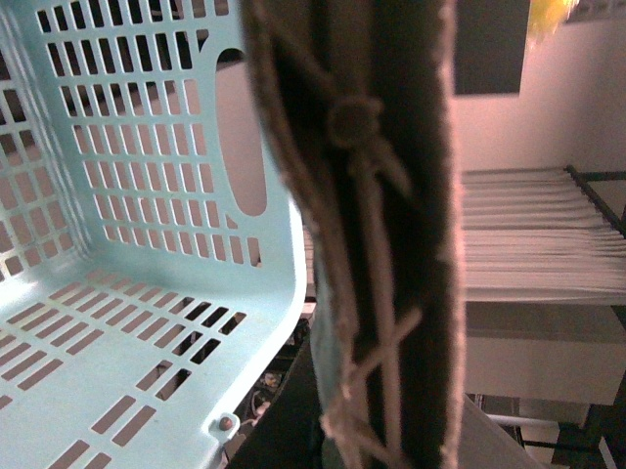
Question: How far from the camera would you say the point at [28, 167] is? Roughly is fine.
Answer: 0.29 m.

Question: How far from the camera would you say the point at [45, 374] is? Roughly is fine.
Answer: 0.25 m.

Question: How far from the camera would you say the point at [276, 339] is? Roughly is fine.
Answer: 0.26 m.

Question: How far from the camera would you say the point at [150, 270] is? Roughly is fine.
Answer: 0.33 m.

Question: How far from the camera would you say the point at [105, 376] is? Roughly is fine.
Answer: 0.24 m.

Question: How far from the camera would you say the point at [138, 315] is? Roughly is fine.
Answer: 0.29 m.

